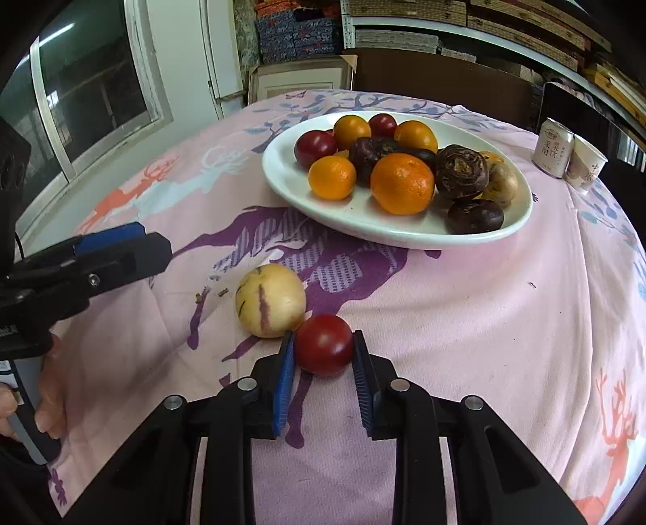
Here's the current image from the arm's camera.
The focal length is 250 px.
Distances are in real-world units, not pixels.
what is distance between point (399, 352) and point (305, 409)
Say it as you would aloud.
fifty-seven millimetres
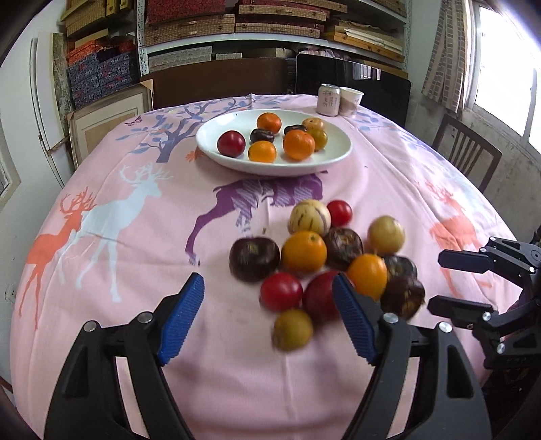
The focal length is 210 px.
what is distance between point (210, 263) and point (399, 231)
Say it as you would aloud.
one hundred seventy-nine millimetres
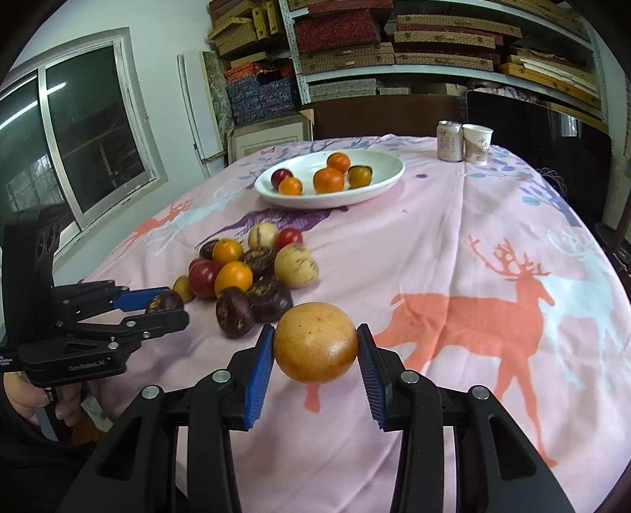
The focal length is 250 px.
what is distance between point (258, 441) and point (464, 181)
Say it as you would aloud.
four hundred fifty-three millimetres
